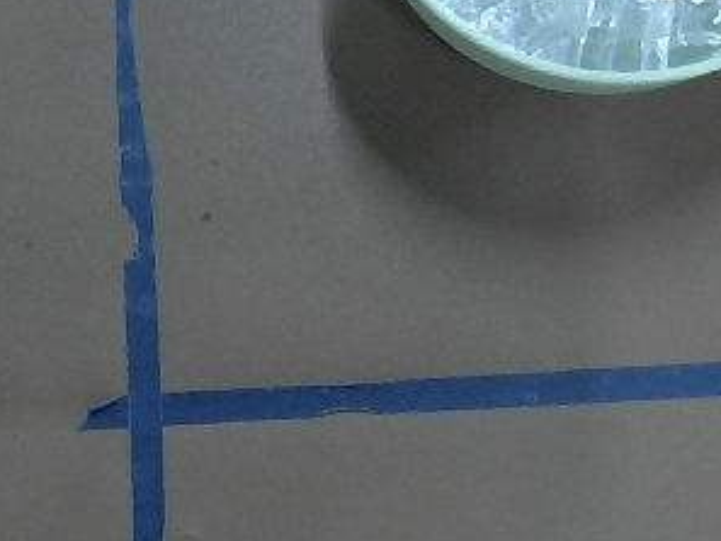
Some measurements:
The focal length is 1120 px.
<question>Please report the distance between the lens and the spot at pixel 688,49. Round it.</question>
<answer>Its depth is about 31 centimeters.</answer>
<question>The spot at pixel 688,49 to the spot at pixel 489,204, how far? Round it.</question>
<answer>I'd say 7 centimeters.</answer>
<question>Does the spot at pixel 489,204 fall at a range of less than 10 centimeters from the camera? Return a boolean.</question>
<answer>False</answer>
<question>Is the spot at pixel 117,319 in excess of 73 centimeters from the lens? Return a boolean.</question>
<answer>False</answer>
<question>Would you say the spot at pixel 627,166 lies more than 70 centimeters from where the camera is? Return a boolean.</question>
<answer>False</answer>
